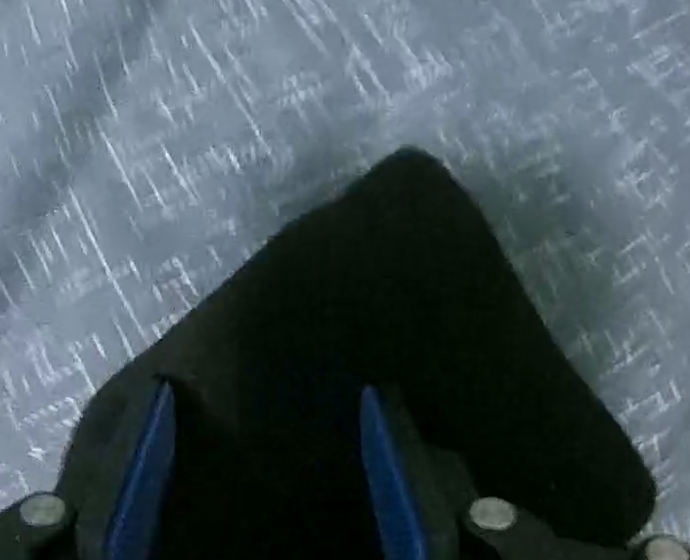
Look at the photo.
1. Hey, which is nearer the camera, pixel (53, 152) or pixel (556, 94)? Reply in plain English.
Pixel (53, 152) is in front.
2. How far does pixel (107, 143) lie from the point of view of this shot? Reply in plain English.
Pixel (107, 143) sits about 14.5 cm away.
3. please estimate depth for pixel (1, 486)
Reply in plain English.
Roughly 12.2 cm from the viewpoint.
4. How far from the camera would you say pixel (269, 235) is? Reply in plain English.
Depth: 14.6 cm.
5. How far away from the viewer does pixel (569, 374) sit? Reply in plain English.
Roughly 14.0 cm from the viewpoint.
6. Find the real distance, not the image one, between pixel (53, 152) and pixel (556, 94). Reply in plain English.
It comes to 14.4 cm.
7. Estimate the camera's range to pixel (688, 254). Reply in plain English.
I'd estimate 15.7 cm.
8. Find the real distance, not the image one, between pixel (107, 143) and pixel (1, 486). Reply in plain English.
roughly 9.2 cm
